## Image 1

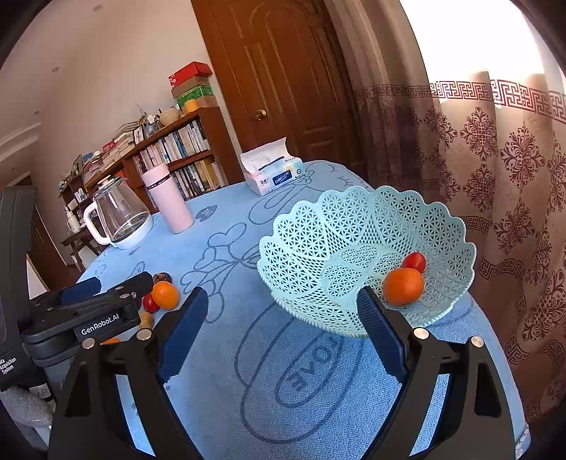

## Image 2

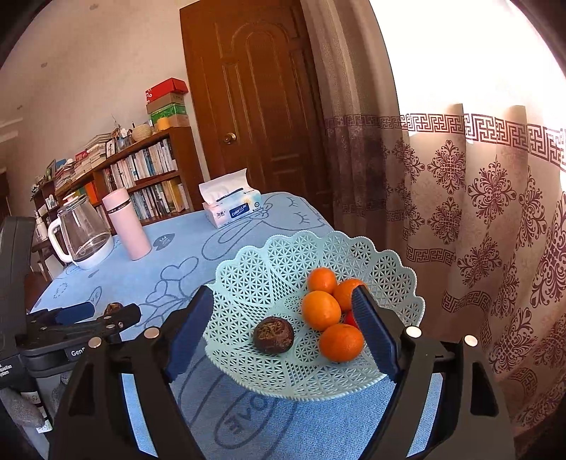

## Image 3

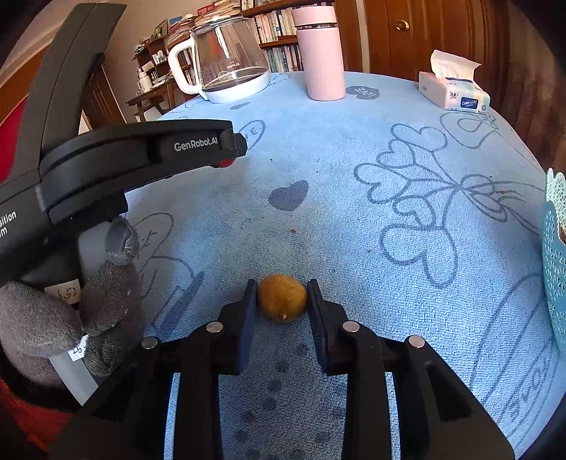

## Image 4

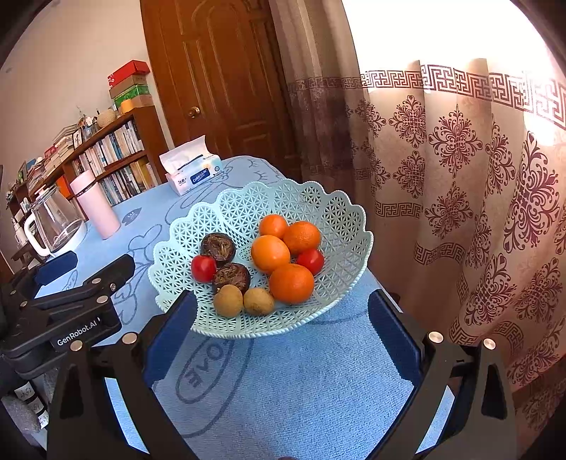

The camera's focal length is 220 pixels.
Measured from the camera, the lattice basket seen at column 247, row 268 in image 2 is 26.1 cm away.
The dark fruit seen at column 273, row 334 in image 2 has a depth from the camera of 18.3 cm.
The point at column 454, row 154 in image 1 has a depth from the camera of 41.8 cm.
